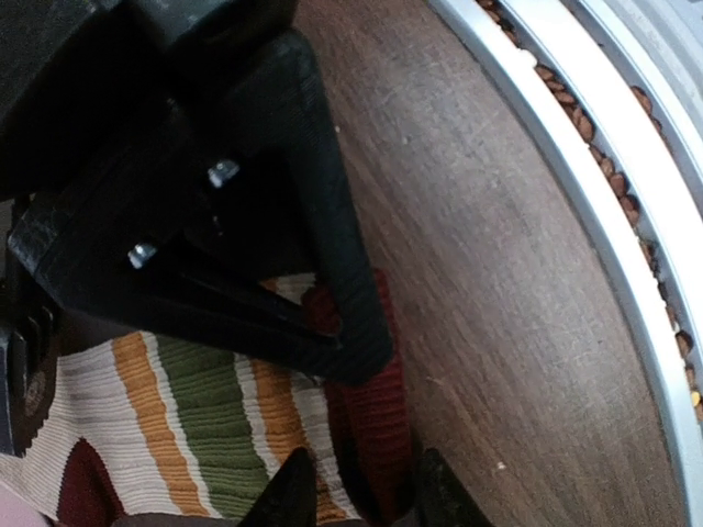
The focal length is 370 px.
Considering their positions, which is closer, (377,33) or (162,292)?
(162,292)

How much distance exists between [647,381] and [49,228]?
0.519ft

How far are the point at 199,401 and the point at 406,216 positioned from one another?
9.4cm

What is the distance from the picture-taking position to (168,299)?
0.208ft

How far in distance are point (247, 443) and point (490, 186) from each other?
0.113 metres

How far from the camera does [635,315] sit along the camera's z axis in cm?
9.4

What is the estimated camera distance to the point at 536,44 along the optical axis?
0.324 feet

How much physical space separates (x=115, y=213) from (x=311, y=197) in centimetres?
3.5

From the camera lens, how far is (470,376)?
104 mm

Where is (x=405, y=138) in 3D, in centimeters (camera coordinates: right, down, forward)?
(1.4, -4.2, 10.8)

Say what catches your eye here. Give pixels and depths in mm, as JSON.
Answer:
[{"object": "striped sock", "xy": [210, 407], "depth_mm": 116}]

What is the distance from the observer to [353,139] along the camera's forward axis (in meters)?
0.111

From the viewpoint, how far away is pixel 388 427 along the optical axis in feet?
0.320

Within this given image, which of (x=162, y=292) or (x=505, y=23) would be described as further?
(x=505, y=23)

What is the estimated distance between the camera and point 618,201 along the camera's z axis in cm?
9.7

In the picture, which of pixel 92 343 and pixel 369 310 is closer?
pixel 369 310

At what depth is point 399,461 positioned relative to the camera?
0.098 meters

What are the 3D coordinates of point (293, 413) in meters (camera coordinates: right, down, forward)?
(-0.021, 0.044, 0.110)
